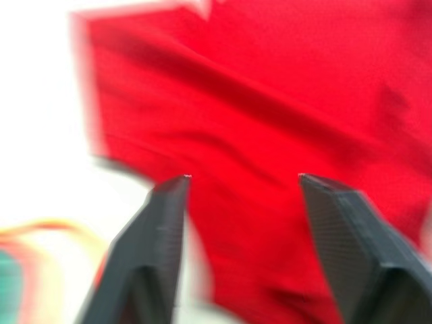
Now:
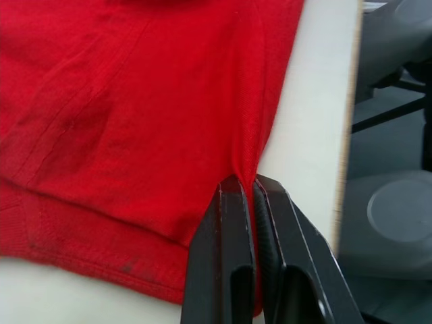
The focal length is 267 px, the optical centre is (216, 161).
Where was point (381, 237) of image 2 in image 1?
out of view
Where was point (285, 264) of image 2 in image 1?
on the gripper
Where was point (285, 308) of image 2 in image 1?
on the gripper
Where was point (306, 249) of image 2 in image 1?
on the gripper
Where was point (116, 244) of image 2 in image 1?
out of view
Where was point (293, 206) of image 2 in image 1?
on the gripper
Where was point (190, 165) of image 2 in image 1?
out of view
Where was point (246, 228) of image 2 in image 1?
on the gripper
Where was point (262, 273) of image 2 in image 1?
on the gripper
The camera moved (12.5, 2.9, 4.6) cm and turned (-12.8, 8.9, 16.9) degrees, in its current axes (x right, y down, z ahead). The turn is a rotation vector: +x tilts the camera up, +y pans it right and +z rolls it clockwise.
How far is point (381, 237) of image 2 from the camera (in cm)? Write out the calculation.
In image 1: out of view, so can't triangulate
Depth ≈ 25.7 cm
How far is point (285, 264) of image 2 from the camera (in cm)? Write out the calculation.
In image 1: it moves with the camera, so can't triangulate
Depth ≈ 5.7 cm
